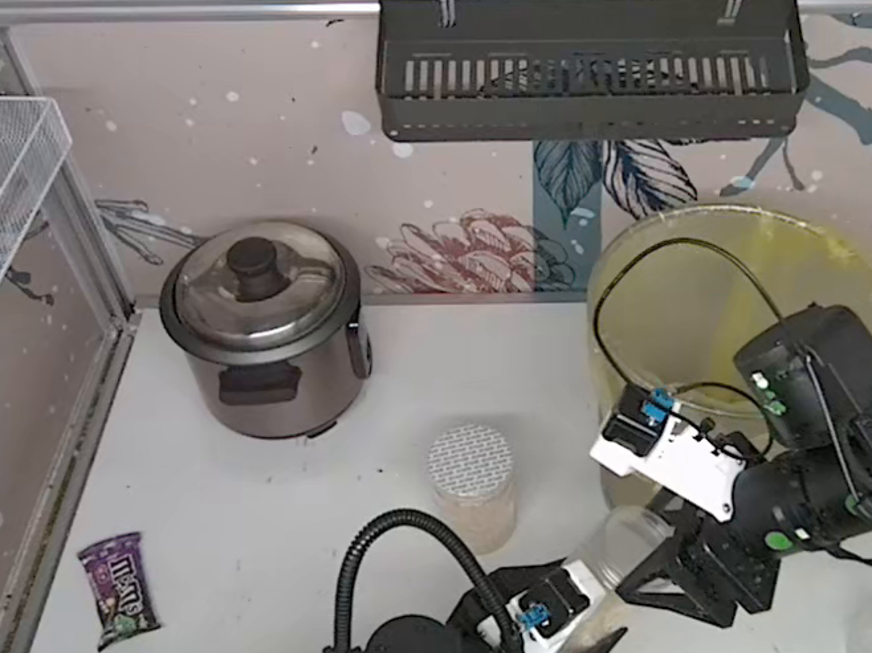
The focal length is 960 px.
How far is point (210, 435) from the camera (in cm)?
109.6
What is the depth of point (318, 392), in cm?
108.6
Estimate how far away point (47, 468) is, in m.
1.142
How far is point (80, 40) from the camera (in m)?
1.007
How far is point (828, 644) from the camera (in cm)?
93.5
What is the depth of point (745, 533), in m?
0.569
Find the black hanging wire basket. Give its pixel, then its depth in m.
(530, 68), 1.080 m
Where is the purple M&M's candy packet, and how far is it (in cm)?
(123, 608), 94.7 cm
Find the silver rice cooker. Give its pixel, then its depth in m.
(264, 314), 0.987 m
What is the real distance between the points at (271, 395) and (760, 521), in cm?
57.0
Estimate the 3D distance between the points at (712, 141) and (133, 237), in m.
0.724
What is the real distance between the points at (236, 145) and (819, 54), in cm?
65.8
